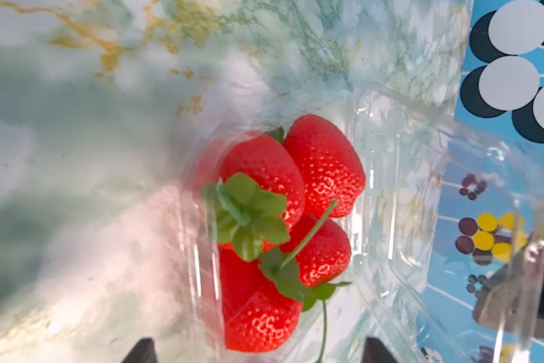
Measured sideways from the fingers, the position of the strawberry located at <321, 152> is 3 cm right.
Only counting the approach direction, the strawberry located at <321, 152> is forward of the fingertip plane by 8 cm.
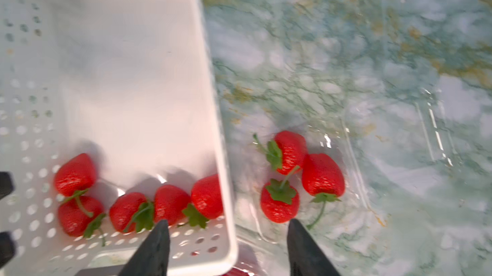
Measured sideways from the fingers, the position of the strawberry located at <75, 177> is 16 cm left.
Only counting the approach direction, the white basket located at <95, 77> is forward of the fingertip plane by 19 cm.
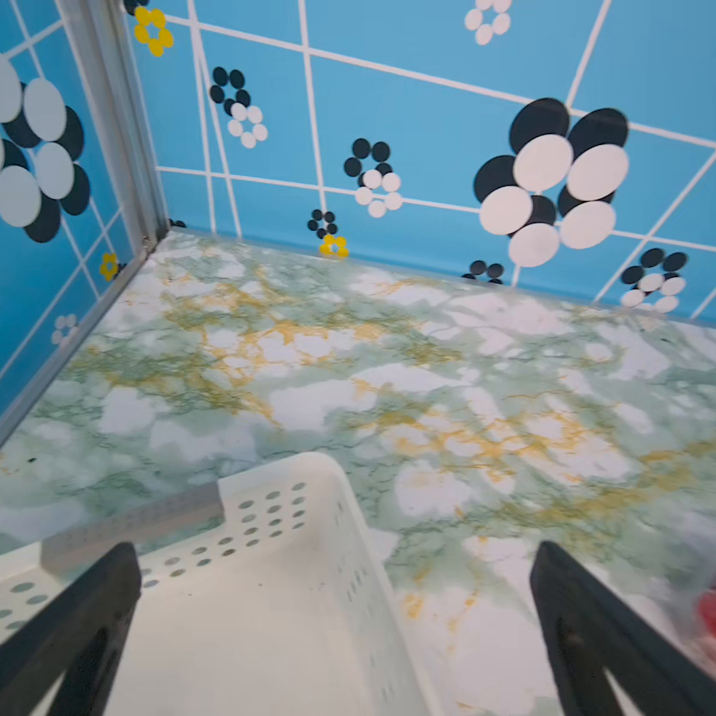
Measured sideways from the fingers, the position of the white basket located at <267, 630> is 4 cm left.
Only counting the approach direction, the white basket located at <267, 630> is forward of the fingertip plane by 8 cm.
